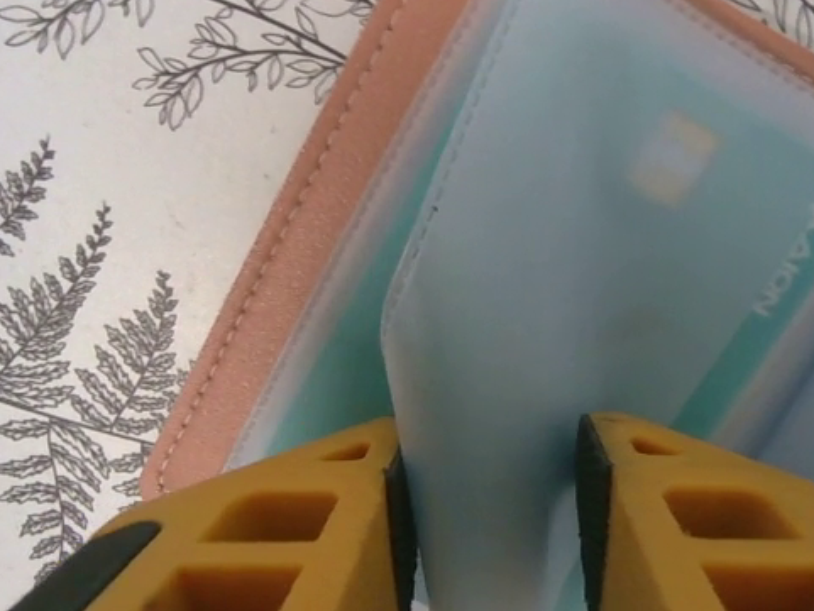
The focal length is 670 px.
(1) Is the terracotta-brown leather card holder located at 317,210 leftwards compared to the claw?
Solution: Yes
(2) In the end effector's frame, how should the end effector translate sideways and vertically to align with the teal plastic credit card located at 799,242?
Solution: It's 40 millimetres right and 28 millimetres up in the gripper's frame.
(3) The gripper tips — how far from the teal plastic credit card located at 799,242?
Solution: 50 millimetres.
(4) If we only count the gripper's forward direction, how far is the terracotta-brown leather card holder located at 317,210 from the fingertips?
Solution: Around 18 millimetres forward.
